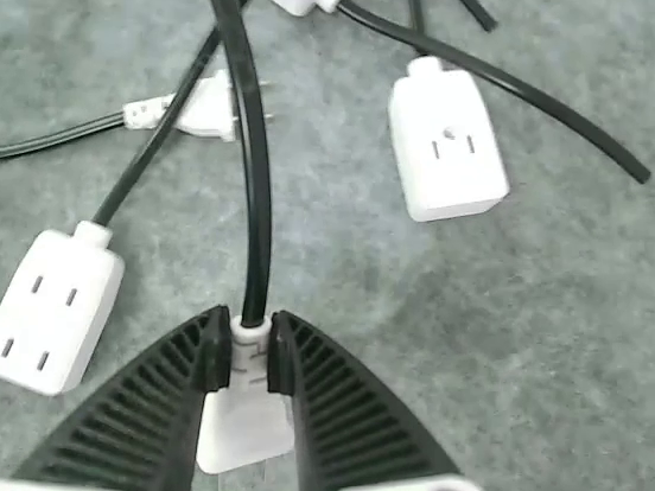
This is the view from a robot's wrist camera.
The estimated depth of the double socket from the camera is 6.7 in.
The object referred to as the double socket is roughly 2.2 in long.
